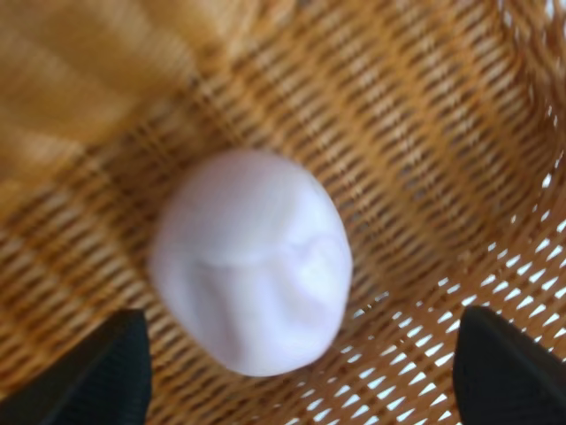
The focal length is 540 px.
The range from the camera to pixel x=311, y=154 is 204 mm.
